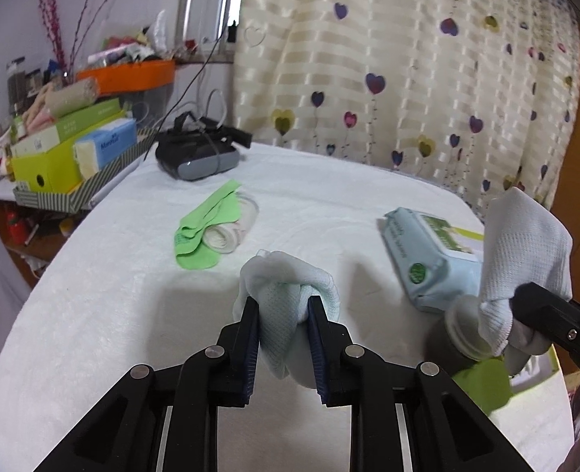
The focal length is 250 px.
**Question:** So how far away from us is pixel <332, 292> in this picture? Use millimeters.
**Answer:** 114

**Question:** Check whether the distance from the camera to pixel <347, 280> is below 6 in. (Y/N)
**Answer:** N

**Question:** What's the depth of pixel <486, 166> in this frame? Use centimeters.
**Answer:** 69.5

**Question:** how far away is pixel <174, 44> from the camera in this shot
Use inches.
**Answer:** 21.1

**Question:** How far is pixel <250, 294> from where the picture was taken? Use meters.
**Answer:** 0.110

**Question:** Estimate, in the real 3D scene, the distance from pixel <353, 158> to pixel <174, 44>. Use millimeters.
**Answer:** 685

